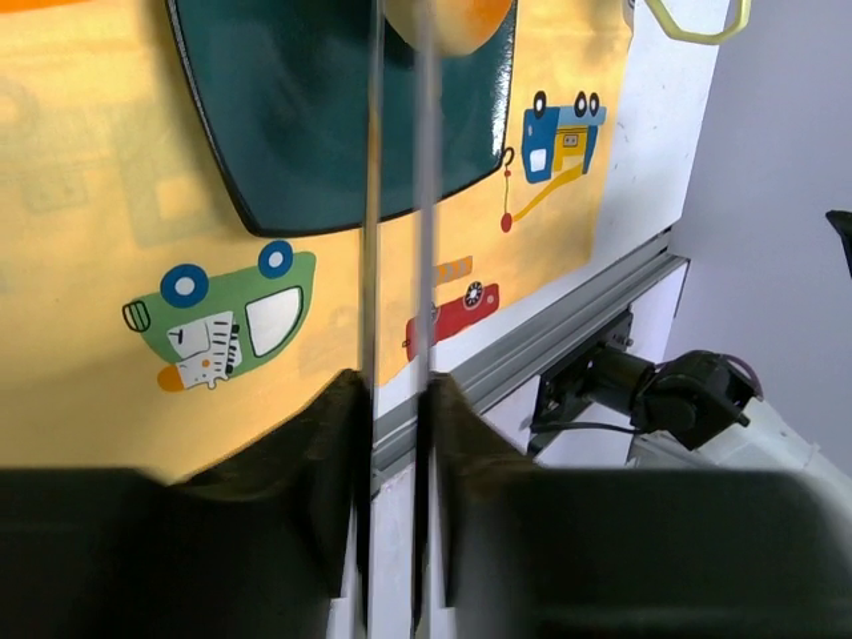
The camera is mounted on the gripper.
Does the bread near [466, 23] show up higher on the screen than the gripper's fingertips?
yes
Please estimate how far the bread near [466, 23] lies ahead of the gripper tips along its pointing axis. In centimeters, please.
14.8
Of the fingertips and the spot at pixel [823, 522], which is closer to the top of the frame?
the fingertips
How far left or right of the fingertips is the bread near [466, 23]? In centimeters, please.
2.5 right
